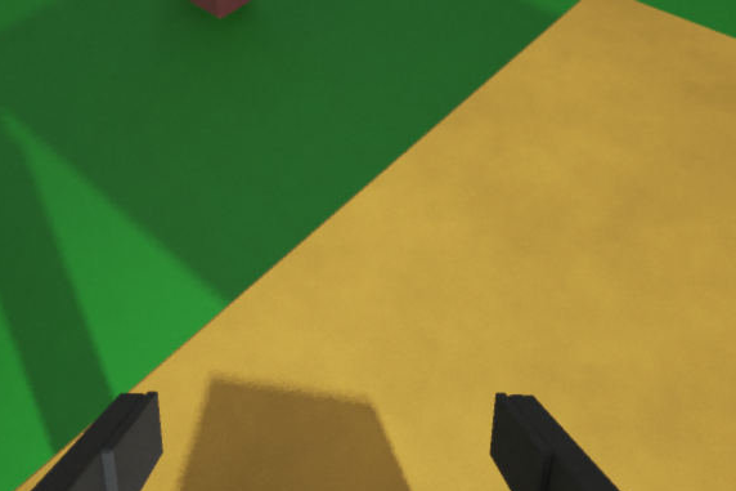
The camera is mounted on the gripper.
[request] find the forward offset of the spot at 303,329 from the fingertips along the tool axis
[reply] Around 4.6 in forward.
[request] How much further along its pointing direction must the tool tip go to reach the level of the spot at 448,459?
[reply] 3.0 in or so.
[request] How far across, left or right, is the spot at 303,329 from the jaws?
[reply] I'd say 0.4 in to the left.
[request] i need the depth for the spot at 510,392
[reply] Approximately 8.3 in.
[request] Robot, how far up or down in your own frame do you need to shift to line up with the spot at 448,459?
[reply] The spot at 448,459 is 2.2 in down.
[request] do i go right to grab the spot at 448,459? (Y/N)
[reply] Y
